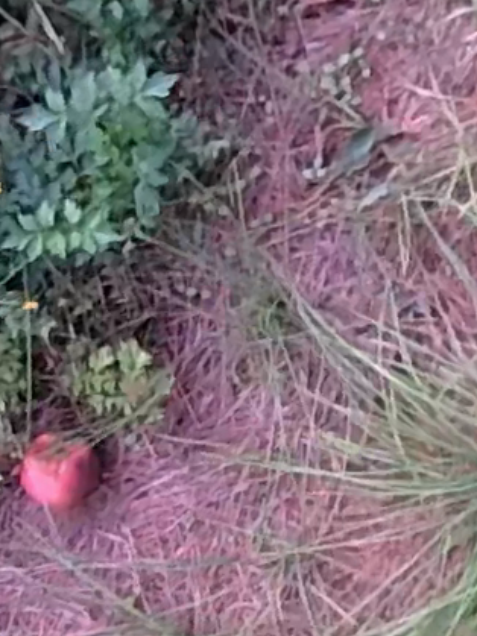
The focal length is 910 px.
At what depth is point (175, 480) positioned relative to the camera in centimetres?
100.6

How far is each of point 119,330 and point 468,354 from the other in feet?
1.174

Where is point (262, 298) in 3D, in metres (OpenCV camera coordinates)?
(0.024, -0.019, 0.982)

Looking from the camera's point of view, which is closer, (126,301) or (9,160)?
(9,160)

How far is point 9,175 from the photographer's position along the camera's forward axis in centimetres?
84.8

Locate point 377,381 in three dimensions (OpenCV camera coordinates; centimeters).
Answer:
(13.0, 6.1, 87.1)

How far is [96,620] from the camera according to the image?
1.014 m

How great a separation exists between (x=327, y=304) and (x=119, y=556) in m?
0.370

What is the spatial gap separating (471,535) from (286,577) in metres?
0.201

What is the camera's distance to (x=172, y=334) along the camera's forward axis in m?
0.988

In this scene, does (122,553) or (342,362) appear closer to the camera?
(342,362)

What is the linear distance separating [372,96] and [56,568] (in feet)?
2.015

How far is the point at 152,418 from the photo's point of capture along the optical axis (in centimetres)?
97.6

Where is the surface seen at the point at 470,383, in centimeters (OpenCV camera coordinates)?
(21.9, 6.4, 88.8)

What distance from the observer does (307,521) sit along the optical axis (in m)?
0.963

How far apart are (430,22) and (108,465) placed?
0.553 m

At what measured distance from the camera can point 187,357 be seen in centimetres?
99.4

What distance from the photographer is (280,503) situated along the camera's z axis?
967 mm

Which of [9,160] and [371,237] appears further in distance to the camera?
[371,237]

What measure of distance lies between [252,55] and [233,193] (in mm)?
140

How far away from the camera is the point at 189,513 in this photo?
1.004 m
